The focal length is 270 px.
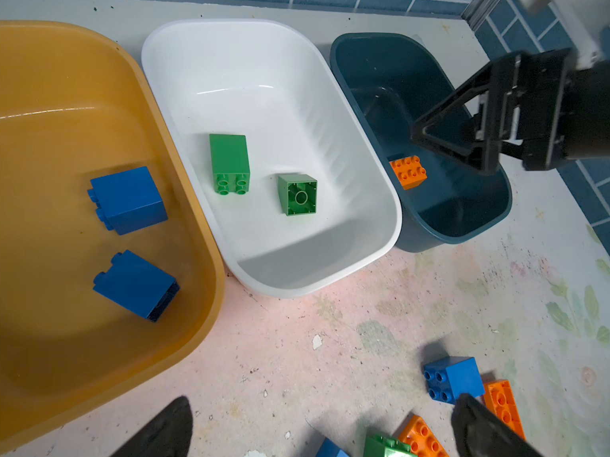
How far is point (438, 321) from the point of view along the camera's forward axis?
288 millimetres

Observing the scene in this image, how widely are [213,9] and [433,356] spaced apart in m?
0.462

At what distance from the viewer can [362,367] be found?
246 millimetres

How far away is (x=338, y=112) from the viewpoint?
0.280 m

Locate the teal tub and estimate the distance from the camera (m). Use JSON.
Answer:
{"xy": [379, 62], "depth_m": 0.350}

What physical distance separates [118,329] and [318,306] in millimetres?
162

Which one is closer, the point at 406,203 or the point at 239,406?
the point at 239,406

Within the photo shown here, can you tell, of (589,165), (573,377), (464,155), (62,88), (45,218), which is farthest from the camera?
(589,165)

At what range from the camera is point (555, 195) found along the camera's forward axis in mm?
440

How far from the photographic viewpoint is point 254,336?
0.232 metres

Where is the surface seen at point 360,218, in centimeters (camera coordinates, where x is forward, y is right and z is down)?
(28.7, 6.0, -0.9)

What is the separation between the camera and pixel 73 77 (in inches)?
9.42

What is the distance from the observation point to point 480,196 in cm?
32.5

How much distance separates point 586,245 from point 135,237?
2.100 feet

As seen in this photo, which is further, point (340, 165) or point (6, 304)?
point (340, 165)

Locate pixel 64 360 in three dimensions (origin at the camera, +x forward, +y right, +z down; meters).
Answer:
(0.191, -0.168, 0.086)

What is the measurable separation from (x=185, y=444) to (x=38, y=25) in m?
0.275

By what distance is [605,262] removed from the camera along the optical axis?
41.8 cm
